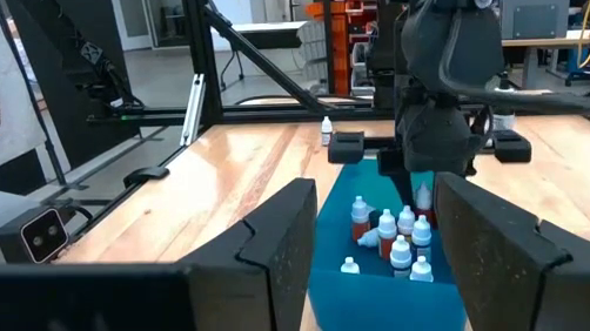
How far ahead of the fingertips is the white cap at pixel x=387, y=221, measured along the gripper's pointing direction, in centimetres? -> 21.4 cm ahead.
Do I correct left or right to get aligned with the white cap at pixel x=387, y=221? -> From what I can see, right.
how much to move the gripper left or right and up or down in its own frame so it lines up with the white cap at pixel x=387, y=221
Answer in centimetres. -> The gripper should go 3.1 cm to the right and 16.4 cm down.
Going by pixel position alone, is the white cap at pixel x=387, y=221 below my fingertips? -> Yes.
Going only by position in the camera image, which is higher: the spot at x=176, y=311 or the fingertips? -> In the camera image, the fingertips appear higher than the spot at x=176, y=311.
